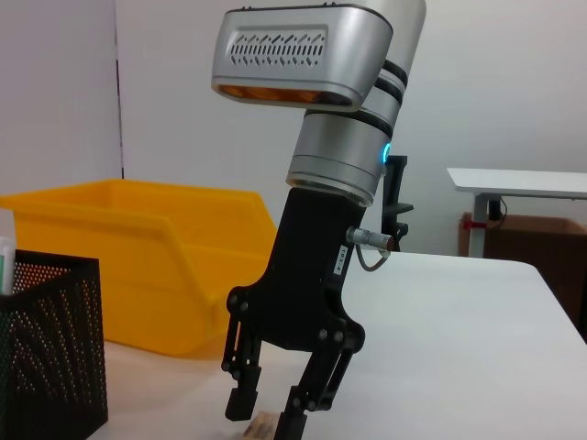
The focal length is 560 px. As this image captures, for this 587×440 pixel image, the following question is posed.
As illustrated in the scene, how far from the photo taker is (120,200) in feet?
1.983

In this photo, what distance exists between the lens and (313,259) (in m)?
0.300

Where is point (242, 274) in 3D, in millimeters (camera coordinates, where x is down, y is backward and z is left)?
(50, -542, 43)

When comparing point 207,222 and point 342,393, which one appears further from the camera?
point 207,222

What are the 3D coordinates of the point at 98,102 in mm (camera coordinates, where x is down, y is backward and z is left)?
(-172, -802, 269)

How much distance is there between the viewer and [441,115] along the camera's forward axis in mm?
2769

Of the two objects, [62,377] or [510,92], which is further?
[510,92]

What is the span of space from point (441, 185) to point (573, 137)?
63.7 cm

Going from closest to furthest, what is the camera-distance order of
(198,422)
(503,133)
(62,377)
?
(62,377) < (198,422) < (503,133)

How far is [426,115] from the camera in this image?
109.68 inches

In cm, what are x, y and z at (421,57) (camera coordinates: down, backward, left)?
(-80.5, -273.3, -65.1)

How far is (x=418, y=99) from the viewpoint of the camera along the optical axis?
277.7 centimetres

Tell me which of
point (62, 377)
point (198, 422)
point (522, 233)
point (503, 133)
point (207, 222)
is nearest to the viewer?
point (62, 377)

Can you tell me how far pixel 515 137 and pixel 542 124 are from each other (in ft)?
0.438

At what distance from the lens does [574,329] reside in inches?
20.83

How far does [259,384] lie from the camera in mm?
415

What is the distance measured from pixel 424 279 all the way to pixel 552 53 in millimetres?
2388

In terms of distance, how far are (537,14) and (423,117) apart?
0.677 m

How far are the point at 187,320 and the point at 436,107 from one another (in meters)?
2.556

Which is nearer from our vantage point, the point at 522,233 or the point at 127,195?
the point at 127,195

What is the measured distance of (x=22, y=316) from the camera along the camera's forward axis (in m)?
0.287

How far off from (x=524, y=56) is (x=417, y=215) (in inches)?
35.47

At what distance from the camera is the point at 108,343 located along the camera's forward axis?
0.479m
